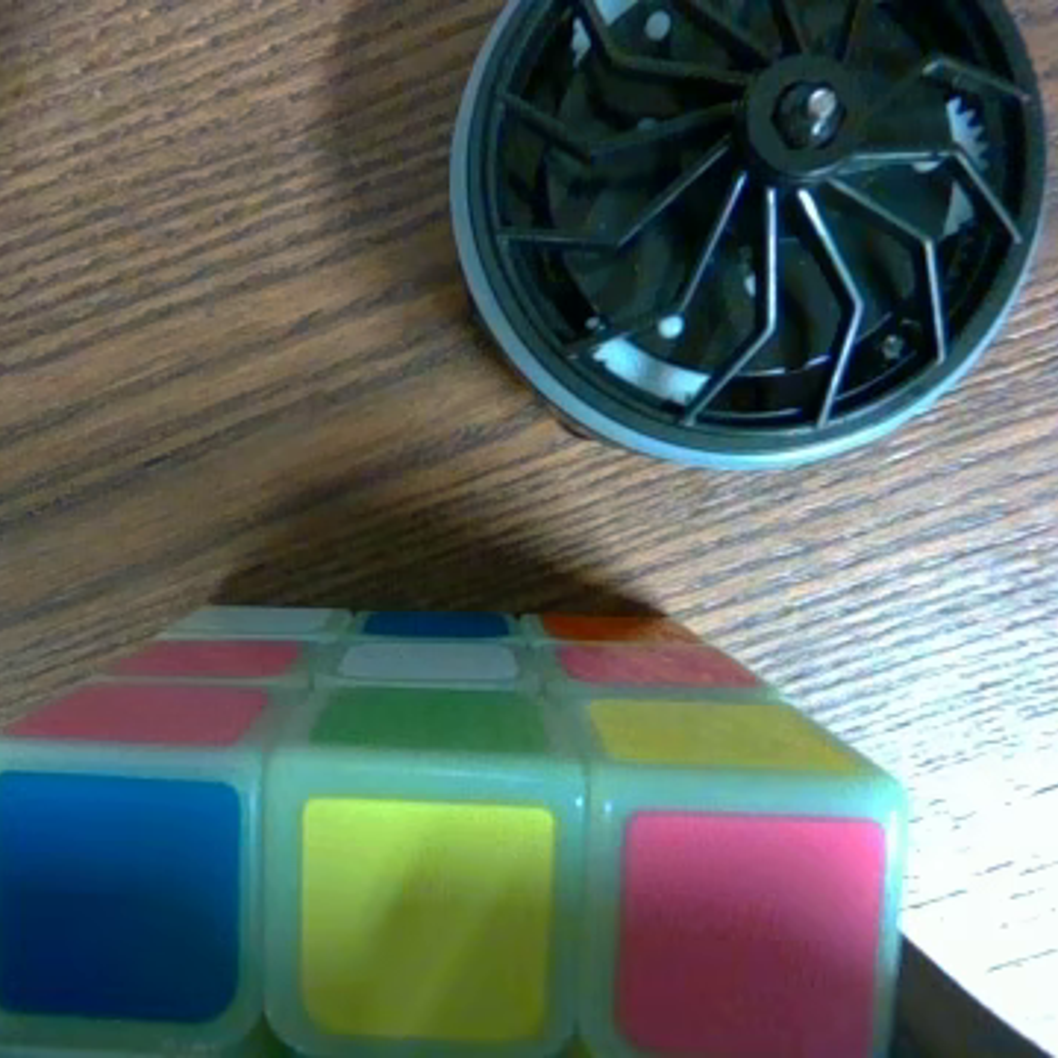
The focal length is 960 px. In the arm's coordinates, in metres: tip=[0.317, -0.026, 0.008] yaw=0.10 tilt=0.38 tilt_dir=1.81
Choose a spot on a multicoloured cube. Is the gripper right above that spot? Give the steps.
Multicoloured cube: at (380, 833)
Going straight down, the gripper lands at: (401, 810)
Gap right in the picture ≈ 0.002 m
Gap up in the picture ≈ 0.019 m, ignoring height (the point only appears below the landing spot because of the viewpoint)
Picture right, in the arm's axes = (cos(yaw), sin(yaw)) = (cos(0.10), sin(0.10)) = (0.995, 0.100)
Picture up, in the arm's axes = (-sin(yaw), cos(yaw)) = (-0.100, 0.995)
Move = gap right · picture right + gap up · picture up = 0.002 · (0.995, 0.100) + 0.019 · (-0.100, 0.995) = (0.000, 0.019) m
New position = tip + move = (0.317, -0.026) + (0.000, 0.019) = (0.317, -0.007) m
Distance to move = √(0.000² + 0.019²) = 0.019 m
Lined up (within 0.02 m)? 0.019 < 0.02, so yes
